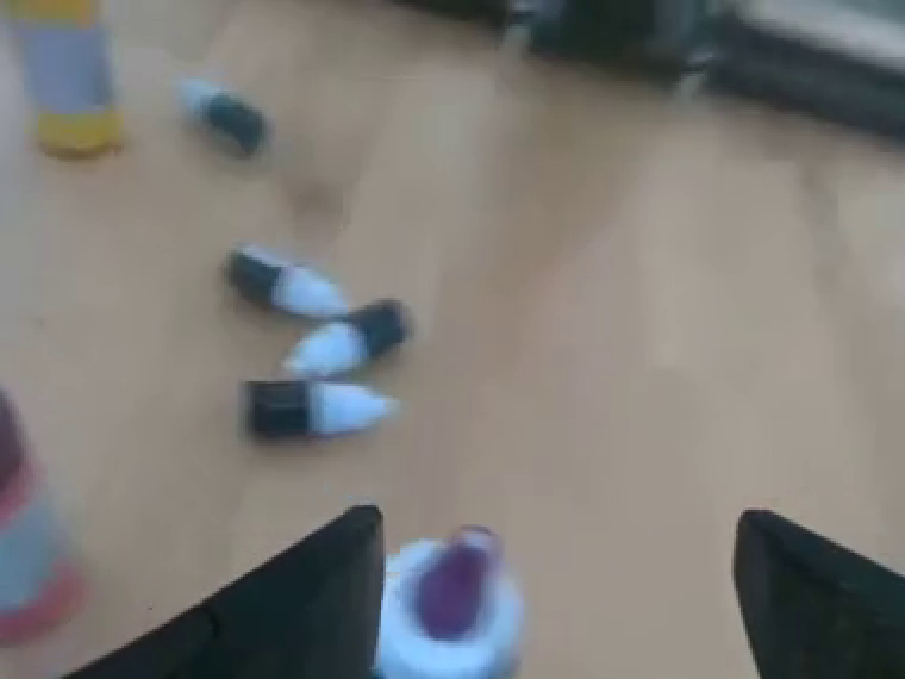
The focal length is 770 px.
Moving forward 4 cm along where it's aimed, does the hand stay short of the purple-capped bottle seen at (432, 625)? Return a boolean. false
Looking at the wrist camera feed, what's the up/down separation between the purple-capped bottle seen at (432, 625) and the gripper's pointing line in centimeters? 3.1 cm down
The gripper must shift which way to line up with the purple-capped bottle seen at (432, 625), left or right? left
